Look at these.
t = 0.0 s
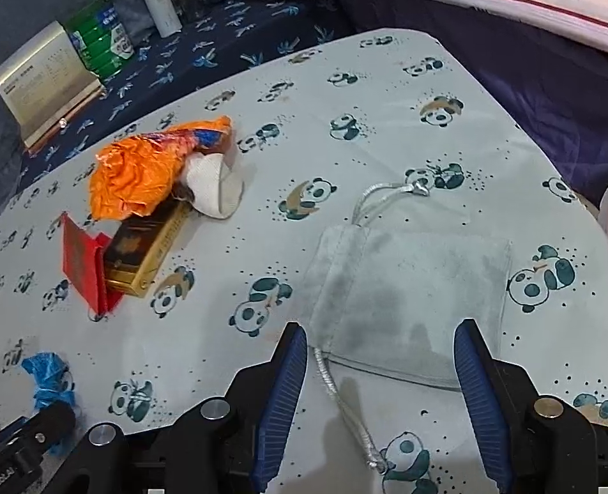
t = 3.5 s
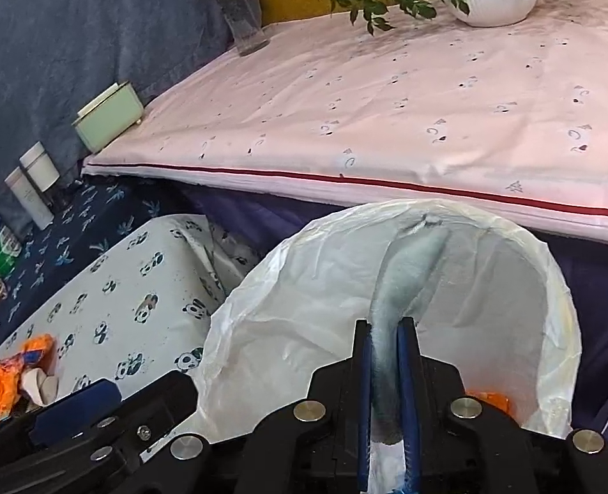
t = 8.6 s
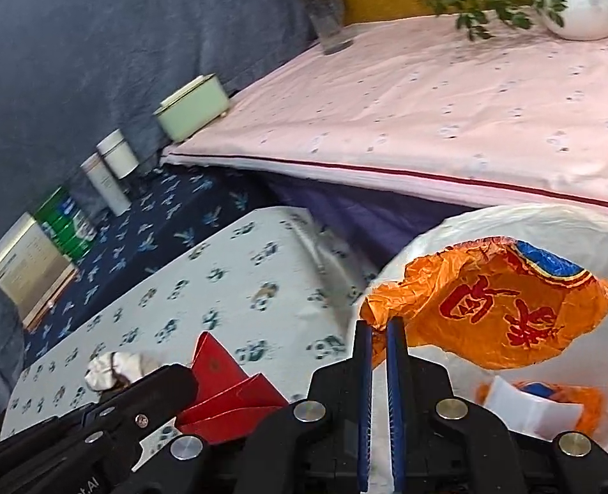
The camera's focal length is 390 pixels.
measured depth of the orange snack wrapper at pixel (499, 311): 0.14 m.
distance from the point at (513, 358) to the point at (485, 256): 0.05 m.
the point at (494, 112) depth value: 0.41 m.
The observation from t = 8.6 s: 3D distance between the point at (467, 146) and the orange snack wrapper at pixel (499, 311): 0.27 m.
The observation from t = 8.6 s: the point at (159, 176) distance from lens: 1.16 m.
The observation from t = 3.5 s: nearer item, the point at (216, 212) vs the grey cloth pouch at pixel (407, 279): The grey cloth pouch at pixel (407, 279).
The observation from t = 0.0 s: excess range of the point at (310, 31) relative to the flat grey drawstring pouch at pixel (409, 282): 0.52 m.
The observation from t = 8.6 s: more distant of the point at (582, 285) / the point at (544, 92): The point at (544, 92).
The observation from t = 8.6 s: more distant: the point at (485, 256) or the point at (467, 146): The point at (467, 146).
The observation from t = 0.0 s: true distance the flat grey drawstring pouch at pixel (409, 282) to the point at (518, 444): 0.12 m.
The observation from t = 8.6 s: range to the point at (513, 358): 0.15 m.
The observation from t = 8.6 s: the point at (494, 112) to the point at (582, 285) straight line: 0.35 m.
